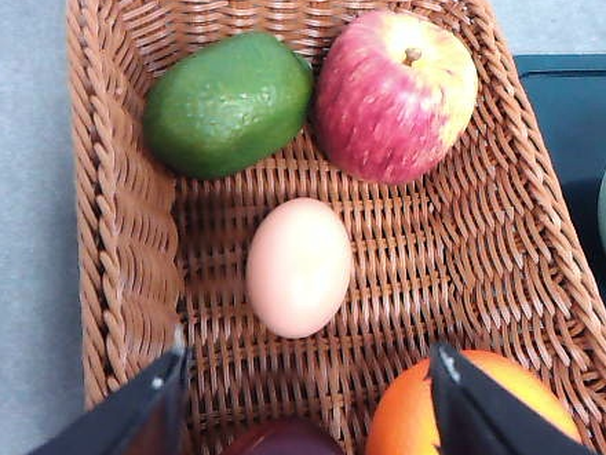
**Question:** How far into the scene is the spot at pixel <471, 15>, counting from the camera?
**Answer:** 12.1 inches

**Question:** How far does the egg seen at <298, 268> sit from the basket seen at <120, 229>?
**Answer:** 2.7 inches

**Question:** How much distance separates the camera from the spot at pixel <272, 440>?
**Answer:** 8.1 inches

